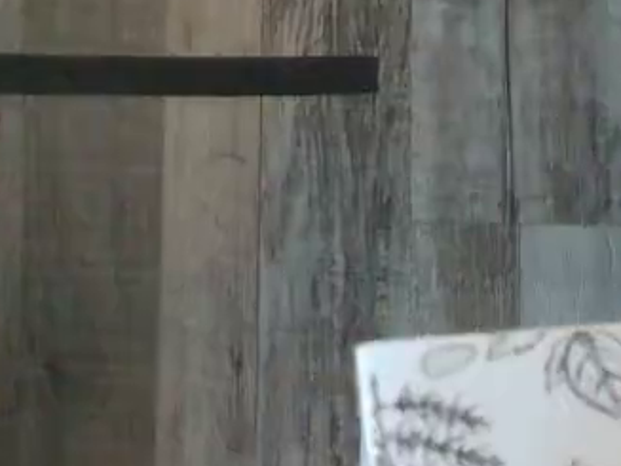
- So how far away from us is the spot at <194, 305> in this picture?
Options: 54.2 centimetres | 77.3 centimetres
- 54.2 centimetres
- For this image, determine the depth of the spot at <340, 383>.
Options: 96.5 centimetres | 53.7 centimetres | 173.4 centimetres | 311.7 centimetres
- 53.7 centimetres
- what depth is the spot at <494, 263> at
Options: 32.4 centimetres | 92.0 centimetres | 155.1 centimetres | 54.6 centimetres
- 54.6 centimetres
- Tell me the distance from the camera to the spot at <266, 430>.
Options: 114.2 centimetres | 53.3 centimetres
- 53.3 centimetres
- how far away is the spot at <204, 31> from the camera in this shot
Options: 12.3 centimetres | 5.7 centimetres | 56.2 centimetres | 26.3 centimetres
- 56.2 centimetres
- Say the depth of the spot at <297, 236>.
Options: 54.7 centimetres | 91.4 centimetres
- 54.7 centimetres
